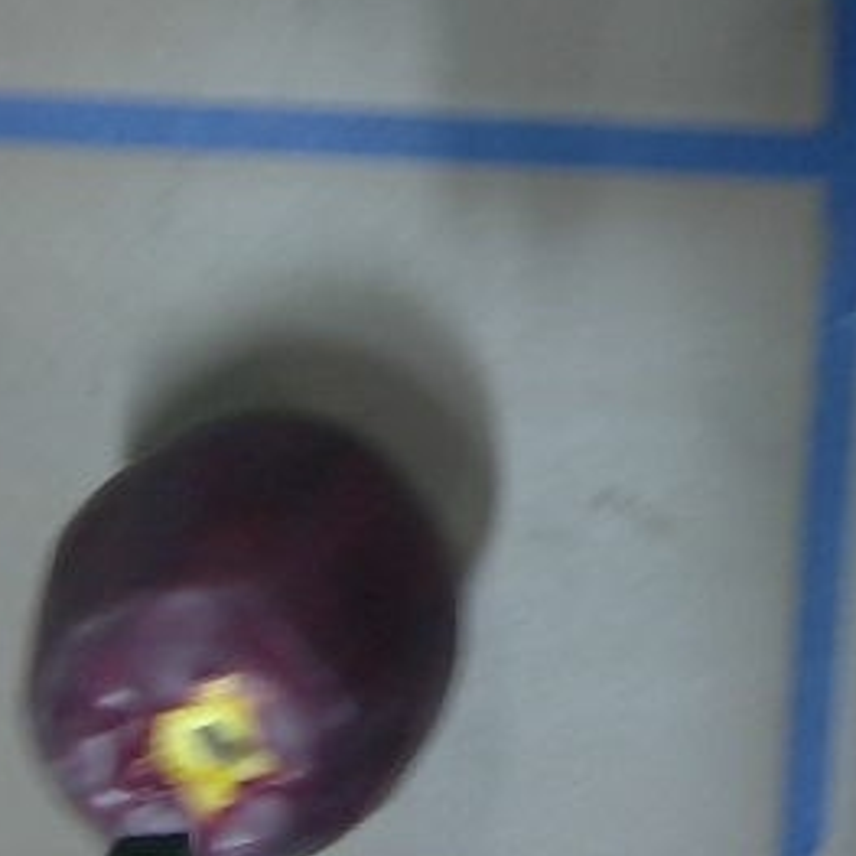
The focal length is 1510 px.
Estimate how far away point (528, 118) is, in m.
0.28
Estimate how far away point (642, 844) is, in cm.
32.3
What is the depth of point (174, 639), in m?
0.25
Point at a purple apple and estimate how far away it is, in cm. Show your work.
Position in the image: (242, 662)
Edges: (49, 574), (441, 705)
Apparent size = √((441 − 49)² + (705 − 574)²) = 413 px
True size ≈ 7.3 cm
Distance = focal length × true size ÷ apparent size = 1510 × 7.3 ÷ 413 = 26.7 cm
